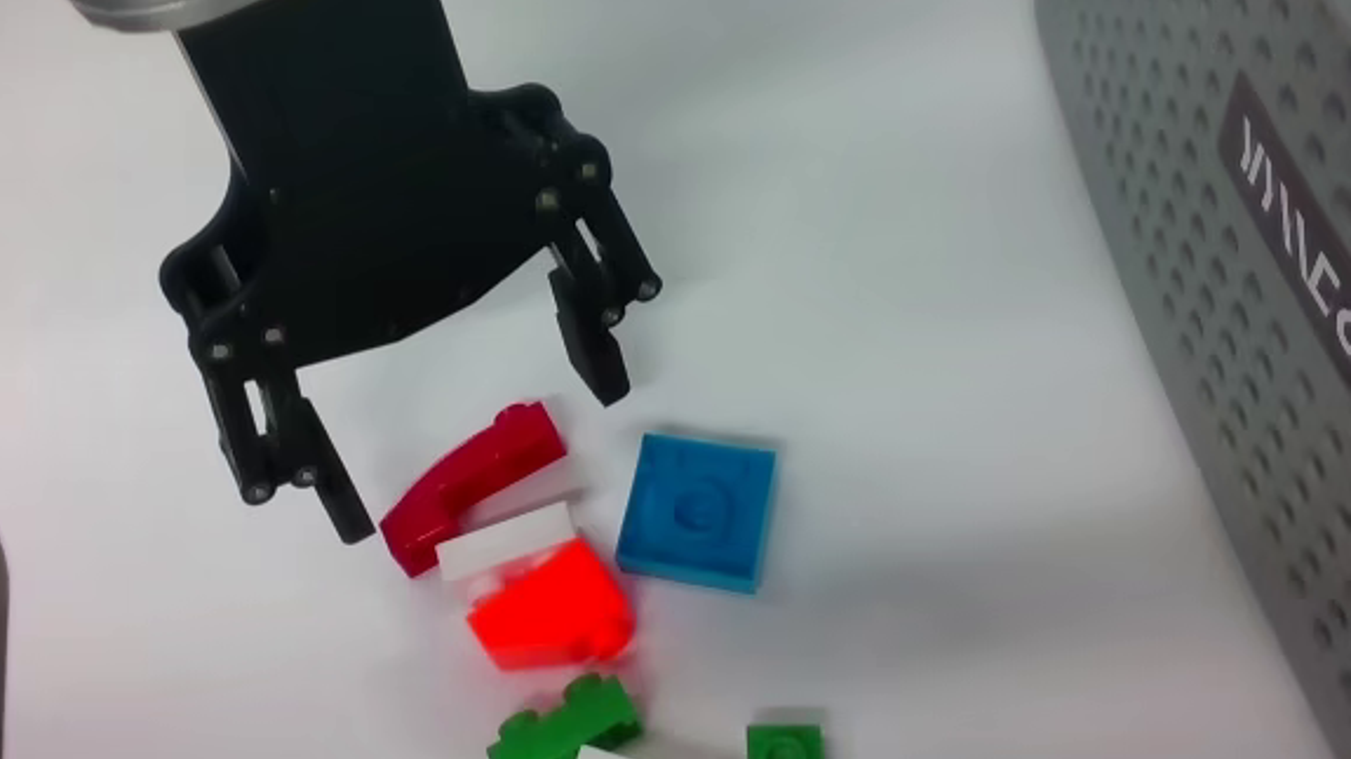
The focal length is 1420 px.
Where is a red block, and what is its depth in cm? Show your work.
Location: (522, 442)
Edge pixels: (391, 551), (549, 418)
Apparent size = √((549 - 391)² + (551 - 418)²) = 207 px
Real size ≈ 4.7 cm
Distance from the camera = focal length · real size / apparent size = 1420 · 4.7 / 207 = 32.2 cm
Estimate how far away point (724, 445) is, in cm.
33.7
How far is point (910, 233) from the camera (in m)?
0.359
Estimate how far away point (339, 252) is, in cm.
25.2
